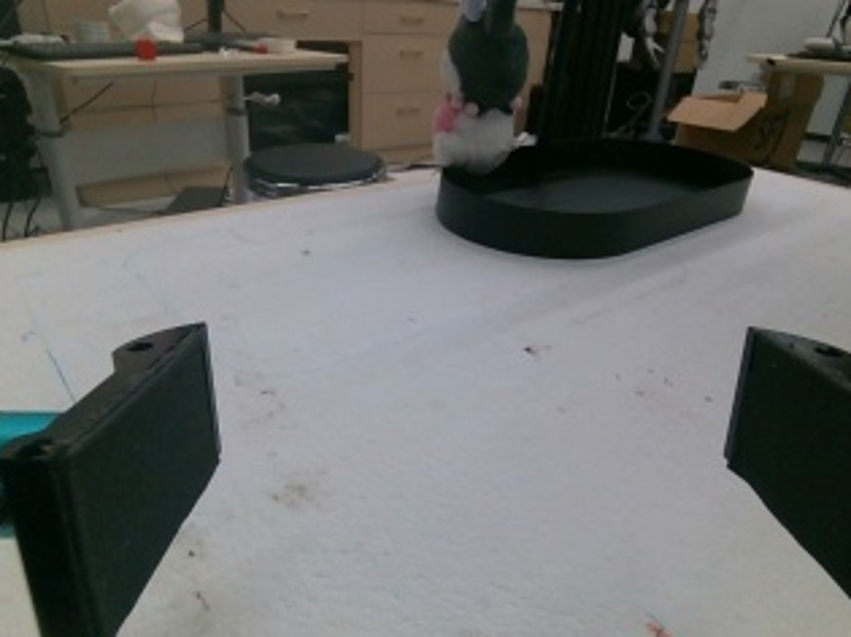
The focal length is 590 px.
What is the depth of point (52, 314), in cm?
27.2
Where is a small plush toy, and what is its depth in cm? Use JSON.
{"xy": [487, 55], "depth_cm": 36.5}
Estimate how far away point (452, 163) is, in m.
0.407
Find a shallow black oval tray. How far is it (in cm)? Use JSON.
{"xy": [592, 198], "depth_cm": 48.6}
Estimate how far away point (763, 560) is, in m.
0.167
